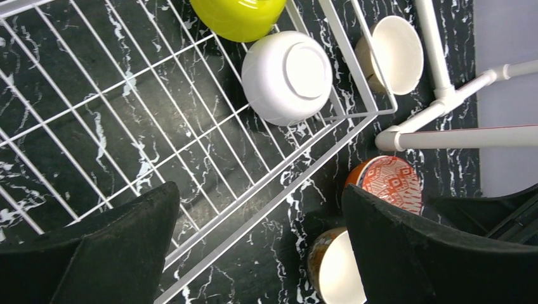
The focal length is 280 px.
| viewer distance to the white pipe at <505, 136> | 30.6 centimeters |
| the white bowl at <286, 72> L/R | Right |
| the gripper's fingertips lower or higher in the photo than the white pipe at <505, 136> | Lower |
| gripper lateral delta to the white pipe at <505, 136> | 27.5 centimeters to the right |
